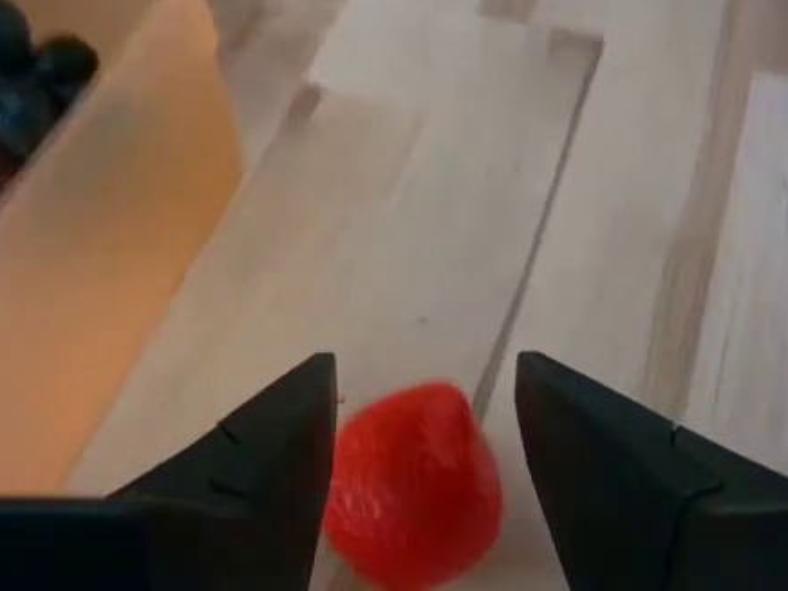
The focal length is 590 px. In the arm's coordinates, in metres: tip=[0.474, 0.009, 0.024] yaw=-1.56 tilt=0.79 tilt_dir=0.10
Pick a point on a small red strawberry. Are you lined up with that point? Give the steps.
Small red strawberry: pixel (414, 481)
Going straight down, the gripper lands at: (432, 383)
Offset right in the picture: about -0.004 m
Offset up in the picture: about -0.019 m
Picture right, in the arm's axes = (cos(yaw), sin(yaw)) = (cos(-1.56), sin(-1.56)) = (0.011, -1.000)
Picture up, in the arm's axes = (-sin(yaw), cos(yaw)) = (1.000, 0.011)
Move = offset right * picture right + offset up * picture up = -0.004 * (0.011, -1.000) + (-0.019) * (1.000, 0.011) = (-0.019, 0.004) m
Target = tip + move = (0.474, 0.009) + (-0.019, 0.004) = (0.455, 0.013) m
Length of the move = sqrt((-0.019)^2 + 0.004^2) = 0.019 m
Lined up (within 0.02 m)? 0.019 < 0.02, so yes
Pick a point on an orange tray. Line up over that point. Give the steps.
Orange tray: pixel (65, 250)
Going straight down, the gripper lands at: (432, 383)
Offset right in the picture: about -0.071 m
Offset up in the picture: about 0.024 m
Picture right, in the arm's axes = (cos(yaw), sin(yaw)) = (cos(-1.56), sin(-1.56)) = (0.011, -1.000)
Picture up, in the arm's axes = (-sin(yaw), cos(yaw)) = (1.000, 0.011)
Move = offset right * picture right + offset up * picture up = -0.071 * (0.011, -1.000) + 0.024 * (1.000, 0.011) = (0.023, 0.071) m
Target = tip + move = (0.474, 0.009) + (0.023, 0.071) = (0.497, 0.080) m
Length of the move = sqrt(0.023^2 + 0.071^2) = 0.075 m
Lined up before the move (within 0.02 m)? 0.075 >= 0.02, so no
